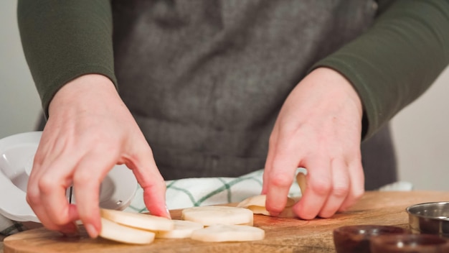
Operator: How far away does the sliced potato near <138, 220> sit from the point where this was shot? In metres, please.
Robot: 0.788 m.
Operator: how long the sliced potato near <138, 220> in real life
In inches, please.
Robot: 2.4 in.
